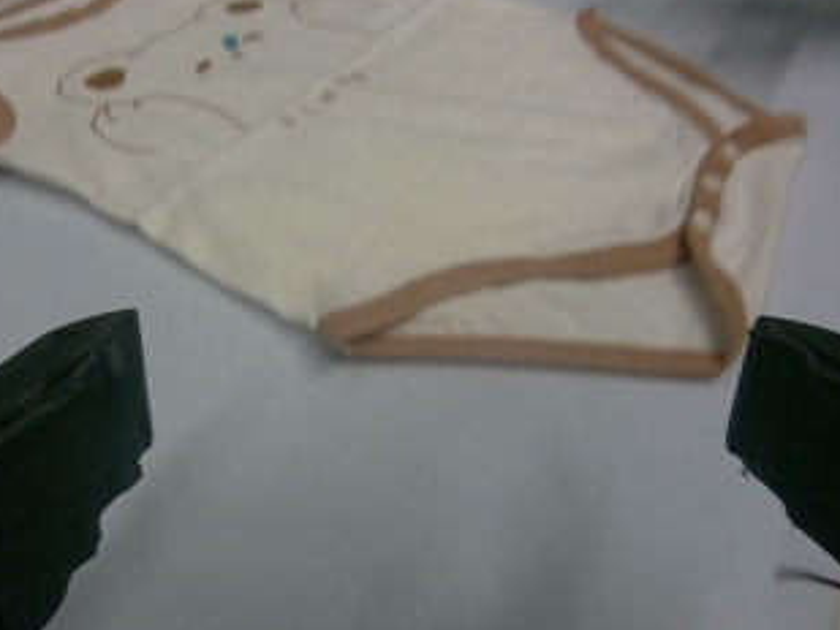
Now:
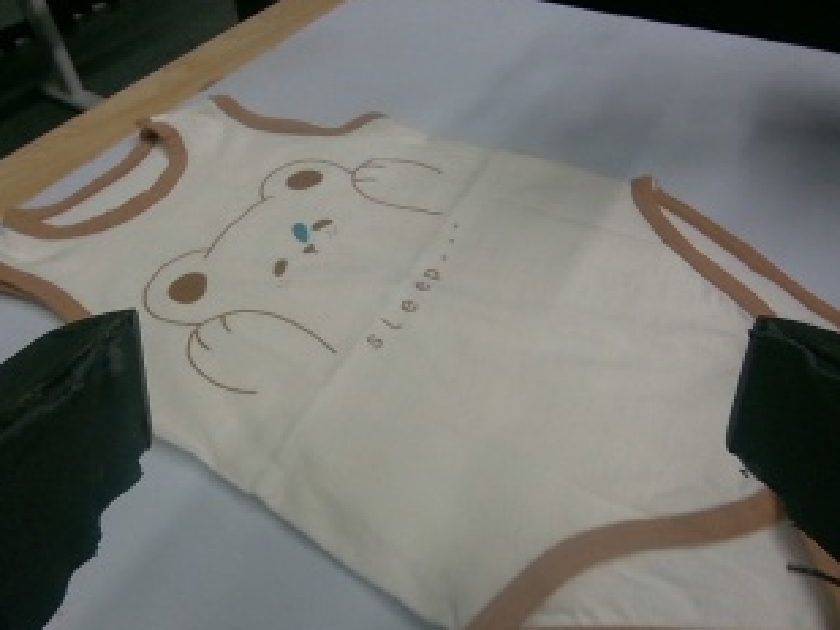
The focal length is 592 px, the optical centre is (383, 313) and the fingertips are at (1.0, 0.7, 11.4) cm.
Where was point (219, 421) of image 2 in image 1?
[112, 171]
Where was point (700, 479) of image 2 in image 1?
[603, 228]
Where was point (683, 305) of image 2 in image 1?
[614, 103]
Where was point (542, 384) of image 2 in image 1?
[453, 154]
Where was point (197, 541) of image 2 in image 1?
[66, 258]
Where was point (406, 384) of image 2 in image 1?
[312, 151]
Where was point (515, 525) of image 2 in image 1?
[400, 254]
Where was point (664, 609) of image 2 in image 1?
[547, 326]
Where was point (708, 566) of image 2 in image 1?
[600, 295]
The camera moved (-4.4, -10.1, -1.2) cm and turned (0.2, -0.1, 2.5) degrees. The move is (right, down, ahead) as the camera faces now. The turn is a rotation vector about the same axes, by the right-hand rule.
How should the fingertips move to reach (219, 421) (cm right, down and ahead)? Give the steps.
Same point in image 1: (112, 171)
Lens distortion: small
Without the rotation = (112, 171) rotated by (-0.2, 0.1, -2.5) degrees = (108, 185)
Parallax in y = 185 - 421 = -236 px
Pixels from centre = 185 - 313 = -128 px
Depth = (focal length × move down - pixels from centre × move ahead) / parallax = (592 × (-10.1) - (-128) × (-1.2)) / (-236) = (-5979.2 - 153.6) / (-236) = -6132.8 / (-236) = 26.0 cm
Right of the camera = (x - centre x) × depth / focal length = (219 - 383) × 26.0 / 592 = -7.2 cm
Down from the camera = (y - centre y) × depth / focal length = (421 - 313) × 26.0 / 592 = 4.7 cm
From the fingertips = (right, down, depth) - fingertips = (-7.2, 4.7, 26.0) - (1.0, 0.7, 11.4) = (-8.2, 4.0, 14.6) cm
If I closed now, would that point be between the fingertips? no
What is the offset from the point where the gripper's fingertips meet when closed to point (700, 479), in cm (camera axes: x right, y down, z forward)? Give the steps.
Same point in image 1: (603, 228)
Lens distortion: small
Without the rotation = (603, 228) rotated by (-0.2, 0.1, -2.5) degrees = (600, 221)
Parallax in y = 221 - 479 = -258 px
Pixels from centre = 221 - 313 = -92 px
Depth = (focal length × move down - pixels from centre × move ahead) / parallax = (592 × (-10.1) - (-92) × (-1.2)) / (-258) = (-5979.2 - 110.4) / (-258) = -6089.6 / (-258) = 23.6 cm
Right of the camera = (x - centre x) × depth / focal length = (700 - 383) × 23.6 / 592 = 12.6 cm
Down from the camera = (y - centre y) × depth / focal length = (479 - 313) × 23.6 / 592 = 6.6 cm
From the fingertips = (right, down, depth) - fingertips = (12.6, 6.6, 23.6) - (1.0, 0.7, 11.4) = (11.6, 5.9, 12.2) cm
If I closed now, would that point be between the fingertips? no
